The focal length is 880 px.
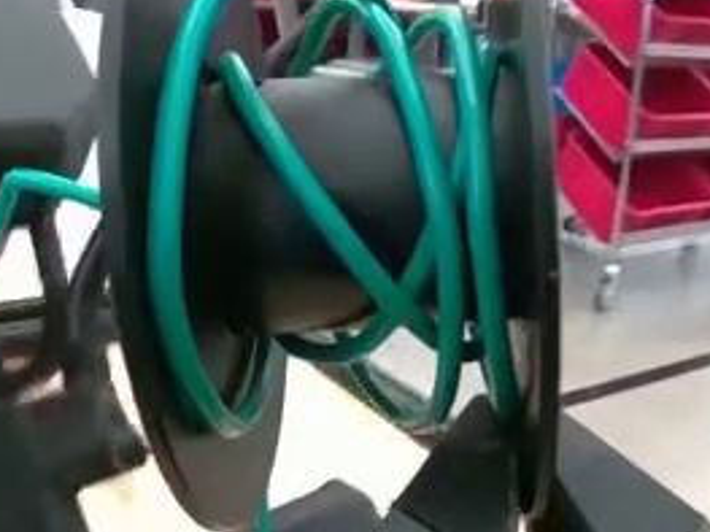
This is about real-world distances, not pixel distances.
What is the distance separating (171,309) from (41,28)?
0.317 ft

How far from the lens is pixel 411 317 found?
10.3 cm

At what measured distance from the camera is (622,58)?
291.9cm

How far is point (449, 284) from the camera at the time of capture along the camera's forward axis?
0.322ft

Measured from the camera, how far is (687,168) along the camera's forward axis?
326.9 centimetres

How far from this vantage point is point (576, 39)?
321.2 cm

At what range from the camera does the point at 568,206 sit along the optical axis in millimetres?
3346

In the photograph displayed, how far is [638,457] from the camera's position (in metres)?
2.074

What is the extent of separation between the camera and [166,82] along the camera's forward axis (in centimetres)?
9.9

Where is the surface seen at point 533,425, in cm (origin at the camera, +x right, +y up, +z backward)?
(1.8, -1.6, -8.5)

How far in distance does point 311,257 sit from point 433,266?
0.051 ft

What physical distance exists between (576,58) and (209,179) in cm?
327.8

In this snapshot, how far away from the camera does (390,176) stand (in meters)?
0.106

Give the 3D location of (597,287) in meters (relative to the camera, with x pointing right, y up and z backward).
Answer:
(0.894, -0.079, -3.123)

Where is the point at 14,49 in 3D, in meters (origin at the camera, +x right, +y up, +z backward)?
(-0.060, 0.038, -0.163)
